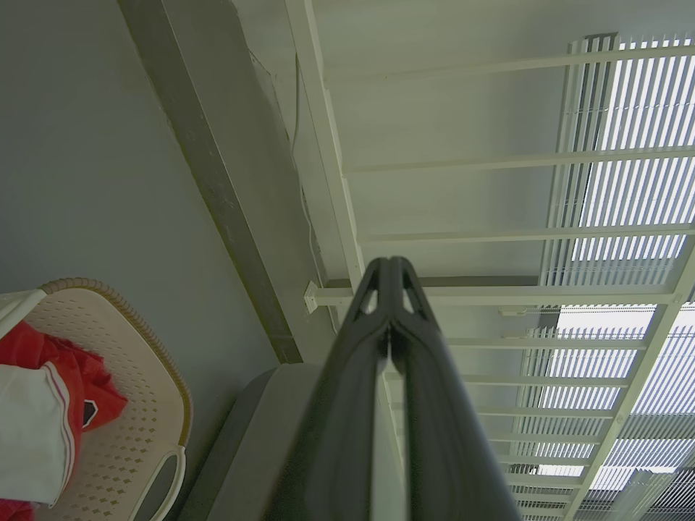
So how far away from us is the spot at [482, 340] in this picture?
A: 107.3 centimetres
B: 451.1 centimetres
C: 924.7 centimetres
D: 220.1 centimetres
A: 107.3 centimetres
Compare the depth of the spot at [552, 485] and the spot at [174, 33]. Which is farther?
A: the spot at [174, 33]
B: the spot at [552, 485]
B: the spot at [552, 485]
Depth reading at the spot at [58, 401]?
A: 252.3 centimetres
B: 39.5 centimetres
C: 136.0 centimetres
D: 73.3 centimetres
B: 39.5 centimetres
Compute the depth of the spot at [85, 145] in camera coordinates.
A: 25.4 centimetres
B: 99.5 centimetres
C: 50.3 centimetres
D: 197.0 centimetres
C: 50.3 centimetres
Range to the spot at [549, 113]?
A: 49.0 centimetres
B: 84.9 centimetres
B: 84.9 centimetres
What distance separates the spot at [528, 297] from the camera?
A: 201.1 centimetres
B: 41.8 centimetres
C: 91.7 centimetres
C: 91.7 centimetres
